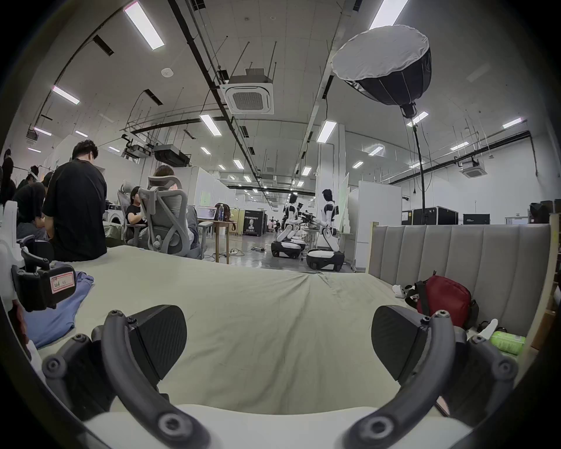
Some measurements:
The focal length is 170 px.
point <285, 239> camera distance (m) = 4.2
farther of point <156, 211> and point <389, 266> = point <156, 211>
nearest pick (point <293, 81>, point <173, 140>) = point <293, 81>
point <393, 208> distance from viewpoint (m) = 2.8
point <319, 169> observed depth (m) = 5.8
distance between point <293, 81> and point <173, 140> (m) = 5.4
